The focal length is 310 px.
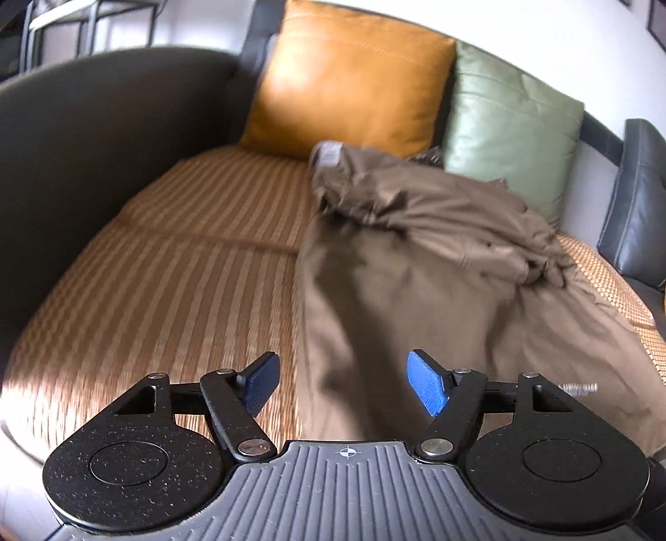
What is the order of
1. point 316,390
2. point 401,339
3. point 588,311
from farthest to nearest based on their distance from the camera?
point 588,311 → point 401,339 → point 316,390

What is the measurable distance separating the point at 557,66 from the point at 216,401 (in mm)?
1112

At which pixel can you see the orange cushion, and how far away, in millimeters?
(350, 79), 519 millimeters

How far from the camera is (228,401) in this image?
7.9 centimetres

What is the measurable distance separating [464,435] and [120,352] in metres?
0.228

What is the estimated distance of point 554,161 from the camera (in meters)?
0.599

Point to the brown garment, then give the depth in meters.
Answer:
(437, 266), 0.365 meters

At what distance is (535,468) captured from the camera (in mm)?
46

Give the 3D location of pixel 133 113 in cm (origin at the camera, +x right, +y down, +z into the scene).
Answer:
(-32.7, -26.7, 34.7)

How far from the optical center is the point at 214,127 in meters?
0.605

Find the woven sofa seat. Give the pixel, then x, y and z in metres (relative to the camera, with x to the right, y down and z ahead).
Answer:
(187,271), at (-0.144, -0.012, 0.266)

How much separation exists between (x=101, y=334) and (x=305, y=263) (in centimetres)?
20.1

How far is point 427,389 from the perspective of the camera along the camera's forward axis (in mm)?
106

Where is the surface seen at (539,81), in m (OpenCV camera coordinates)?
(0.484, -0.495, 0.517)

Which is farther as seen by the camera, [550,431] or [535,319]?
[535,319]

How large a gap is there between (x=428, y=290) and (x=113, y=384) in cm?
30.5

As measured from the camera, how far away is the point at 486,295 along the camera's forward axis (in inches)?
13.53

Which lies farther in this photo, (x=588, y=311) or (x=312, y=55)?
(x=312, y=55)

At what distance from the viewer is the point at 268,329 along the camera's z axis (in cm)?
23.9

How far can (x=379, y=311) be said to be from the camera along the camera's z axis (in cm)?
28.2
